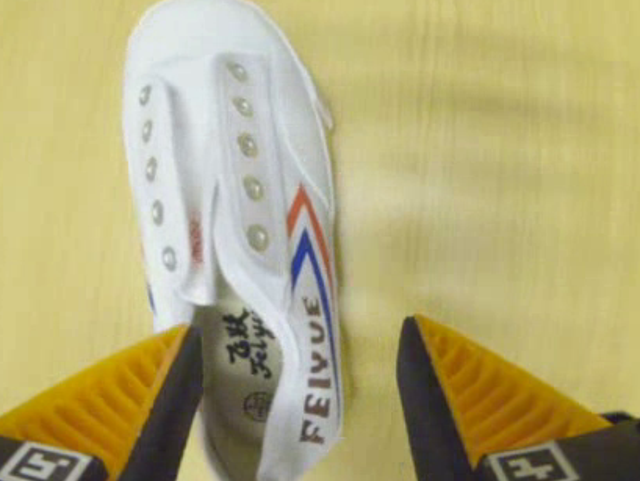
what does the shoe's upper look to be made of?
The shoe's upper looks like canvas fabric.
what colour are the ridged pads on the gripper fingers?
The ridged pads are orange.
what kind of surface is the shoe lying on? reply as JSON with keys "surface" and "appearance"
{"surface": "flat wood-look surface", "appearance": "pale yellow with a light grain"}
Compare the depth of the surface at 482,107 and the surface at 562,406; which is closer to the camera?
the surface at 562,406
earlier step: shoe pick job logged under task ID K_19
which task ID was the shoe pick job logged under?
The shoe pick job was logged under task ID K_19.
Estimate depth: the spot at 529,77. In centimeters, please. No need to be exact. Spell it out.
twenty-three centimetres
